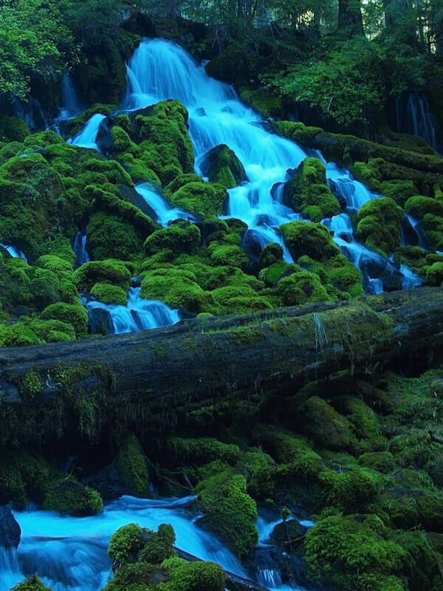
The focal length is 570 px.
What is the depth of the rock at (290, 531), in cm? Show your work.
Edges: (270, 535), (306, 527)
True size ≈ 30.0 cm
Apparent size = sqrt((306 - 270)^2 + (535 - 527)^2) = 37 px
Distance = focal length * true size / apparent size = 570 * 30.0 / 37 = 462.2 cm
